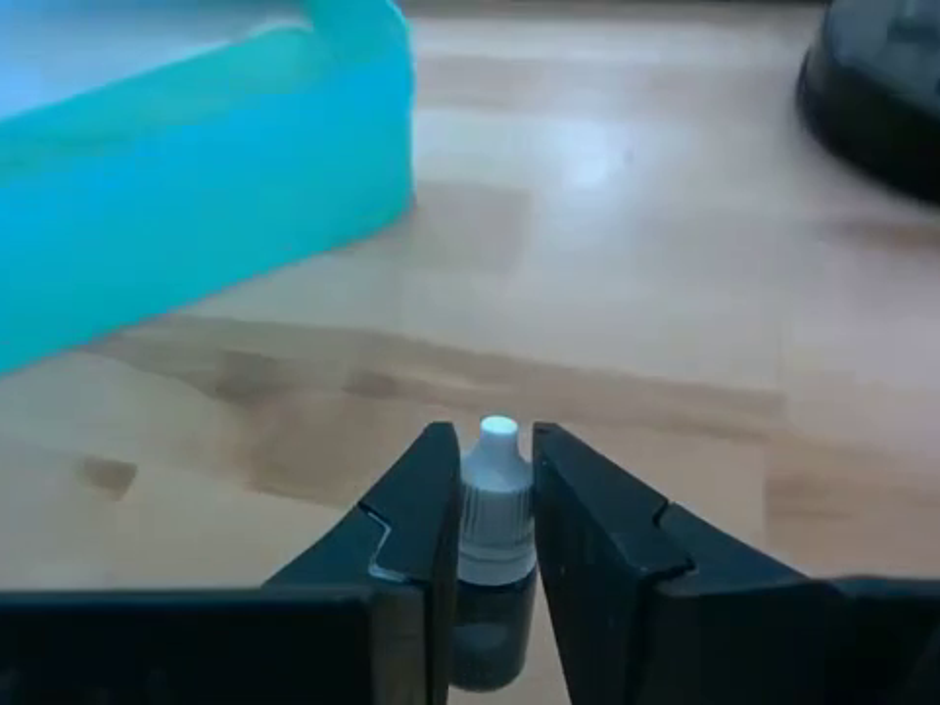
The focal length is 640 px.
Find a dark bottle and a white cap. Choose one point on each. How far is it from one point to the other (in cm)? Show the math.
Dark bottle: at (498, 527), depth ≈ 10.2 cm
White cap: at (498, 480), depth ≈ 10.2 cm
Difference in the image plane ≈ 0.8 cm
Depth difference = 10.2 - 10.2 = 0.0 cm
Distance = √(difference in the image plane² + depth difference²) = √(0.8² + 0.0²) = 0.8 cm
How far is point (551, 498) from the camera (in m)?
0.093
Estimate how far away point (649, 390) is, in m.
0.183
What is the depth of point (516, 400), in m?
0.187
